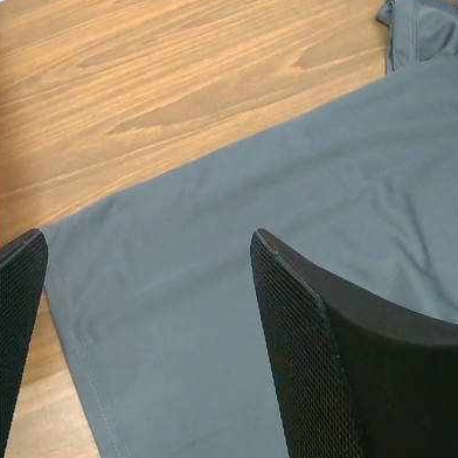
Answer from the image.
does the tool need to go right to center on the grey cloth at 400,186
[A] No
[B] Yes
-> [B] Yes
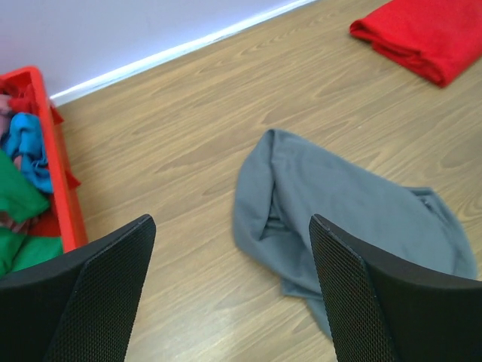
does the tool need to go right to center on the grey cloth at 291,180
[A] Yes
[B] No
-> [A] Yes
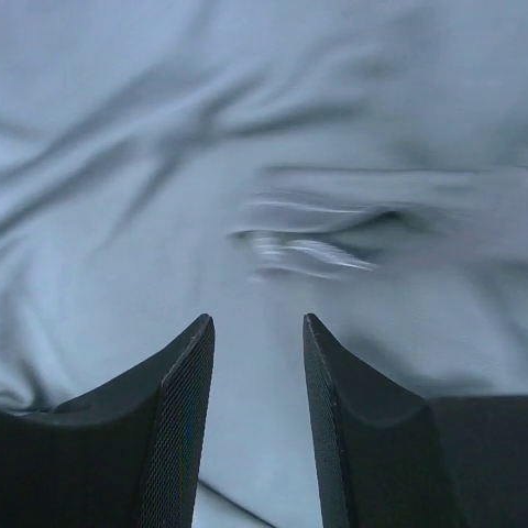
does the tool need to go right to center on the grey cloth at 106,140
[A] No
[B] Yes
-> [A] No
